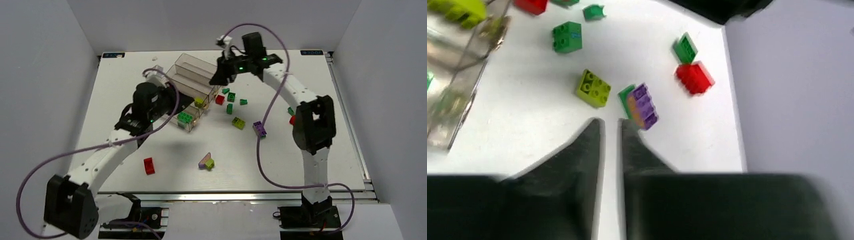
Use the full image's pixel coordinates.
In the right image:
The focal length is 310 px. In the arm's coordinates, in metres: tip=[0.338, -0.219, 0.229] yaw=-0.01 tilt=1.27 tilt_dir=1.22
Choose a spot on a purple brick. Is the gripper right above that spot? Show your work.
Purple brick: at (642, 105)
Spot straight below the gripper: (448, 143)
Offset right in the picture: about 0.241 m
Offset up in the picture: about 0.067 m
Picture right, in the arm's axes = (cos(yaw), sin(yaw)) = (cos(-0.01), sin(-0.01)) = (1.000, -0.010)
Picture up, in the arm's axes = (-sin(yaw), cos(yaw)) = (0.010, 1.000)
Move = offset right * picture right + offset up * picture up = 0.241 * (1.000, -0.010) + 0.067 * (0.010, 1.000) = (0.242, 0.065) m
New position = tip + move = (0.338, -0.219) + (0.242, 0.065) = (0.580, -0.154) m
Distance to move = sqrt(0.242^2 + 0.065^2) = 0.251 m
Lined up (within 0.02 m)? 0.251 >= 0.02, so no
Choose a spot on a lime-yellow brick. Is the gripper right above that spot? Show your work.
Lime-yellow brick: at (592, 87)
Spot straight below the gripper: (448, 143)
Offset right in the picture: about 0.155 m
Offset up in the picture: about 0.080 m
Picture right, in the arm's axes = (cos(yaw), sin(yaw)) = (cos(-0.01), sin(-0.01)) = (1.000, -0.010)
Picture up, in the arm's axes = (-sin(yaw), cos(yaw)) = (0.010, 1.000)
Move = offset right * picture right + offset up * picture up = 0.155 * (1.000, -0.010) + 0.080 * (0.010, 1.000) = (0.156, 0.078) m
New position = tip + move = (0.338, -0.219) + (0.156, 0.078) = (0.494, -0.141) m
Distance to move = sqrt(0.156^2 + 0.078^2) = 0.174 m
Lined up (within 0.02 m)? 0.174 >= 0.02, so no
